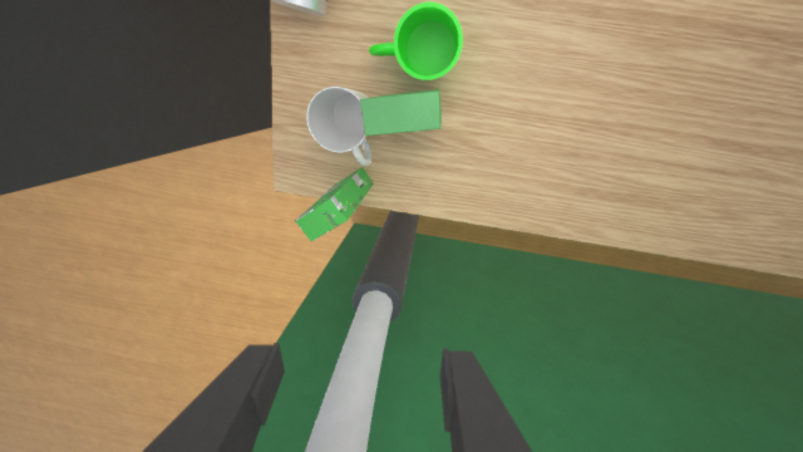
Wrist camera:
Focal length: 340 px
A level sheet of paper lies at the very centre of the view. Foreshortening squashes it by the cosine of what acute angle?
23 degrees
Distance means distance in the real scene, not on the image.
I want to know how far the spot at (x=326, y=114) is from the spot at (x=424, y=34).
17.0 cm
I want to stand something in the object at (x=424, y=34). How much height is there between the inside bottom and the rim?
8.1 cm
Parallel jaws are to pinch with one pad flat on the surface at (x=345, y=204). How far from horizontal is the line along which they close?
0 degrees
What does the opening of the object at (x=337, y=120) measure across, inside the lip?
7.5 cm
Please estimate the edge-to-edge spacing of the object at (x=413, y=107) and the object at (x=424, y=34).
1.2 cm
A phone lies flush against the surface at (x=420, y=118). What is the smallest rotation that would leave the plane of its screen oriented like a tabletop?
0 degrees
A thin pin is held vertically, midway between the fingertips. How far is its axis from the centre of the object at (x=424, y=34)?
12.0 cm
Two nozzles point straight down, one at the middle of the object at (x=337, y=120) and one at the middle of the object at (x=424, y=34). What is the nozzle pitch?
13.8 cm
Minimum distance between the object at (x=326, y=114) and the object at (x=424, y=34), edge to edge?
4.8 cm
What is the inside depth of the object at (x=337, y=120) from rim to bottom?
8.7 cm
